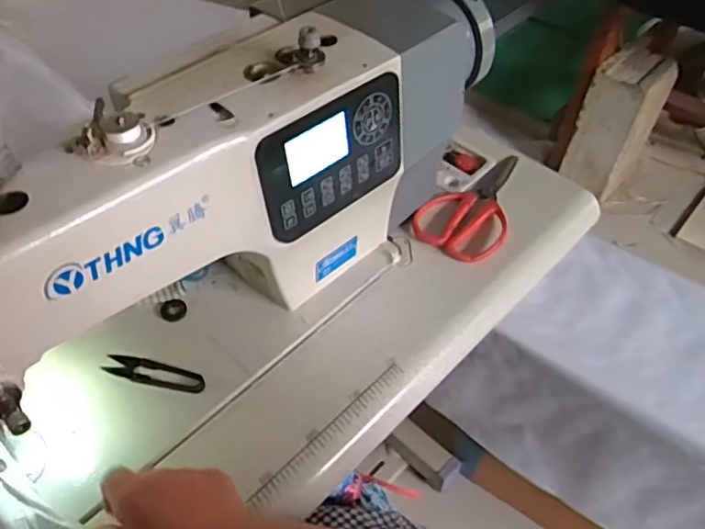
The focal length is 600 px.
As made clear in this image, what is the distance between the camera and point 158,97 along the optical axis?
0.447 metres

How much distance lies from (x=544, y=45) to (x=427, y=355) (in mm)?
1484

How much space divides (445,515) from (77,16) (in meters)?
2.217

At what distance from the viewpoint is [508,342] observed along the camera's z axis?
0.875m

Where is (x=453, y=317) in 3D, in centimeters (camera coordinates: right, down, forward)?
(10.3, 5.4, 61.2)

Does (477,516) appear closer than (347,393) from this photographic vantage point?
No

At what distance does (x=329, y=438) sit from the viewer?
51.9 cm

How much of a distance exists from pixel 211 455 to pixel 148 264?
0.609 ft

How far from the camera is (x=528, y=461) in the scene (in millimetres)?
1014

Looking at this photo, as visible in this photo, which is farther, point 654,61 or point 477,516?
point 654,61

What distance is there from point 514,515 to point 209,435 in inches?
34.61

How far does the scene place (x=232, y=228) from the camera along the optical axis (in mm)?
460

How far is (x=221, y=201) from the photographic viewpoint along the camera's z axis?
44.0 centimetres

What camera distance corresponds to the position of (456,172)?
744 mm

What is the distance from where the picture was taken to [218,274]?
62.6 centimetres

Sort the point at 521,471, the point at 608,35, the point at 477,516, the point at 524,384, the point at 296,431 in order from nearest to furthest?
the point at 296,431
the point at 524,384
the point at 521,471
the point at 477,516
the point at 608,35

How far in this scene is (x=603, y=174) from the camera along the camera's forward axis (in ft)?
5.644

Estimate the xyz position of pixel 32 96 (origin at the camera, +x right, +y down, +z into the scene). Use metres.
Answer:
(-0.706, -0.370, 1.329)

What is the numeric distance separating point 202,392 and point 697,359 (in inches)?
26.41

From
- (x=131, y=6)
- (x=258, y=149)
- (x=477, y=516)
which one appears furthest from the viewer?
(x=131, y=6)

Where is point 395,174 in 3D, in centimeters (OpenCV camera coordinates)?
(4.1, -8.5, 57.6)

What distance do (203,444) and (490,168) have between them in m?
0.461

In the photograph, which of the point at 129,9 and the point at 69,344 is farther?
the point at 129,9
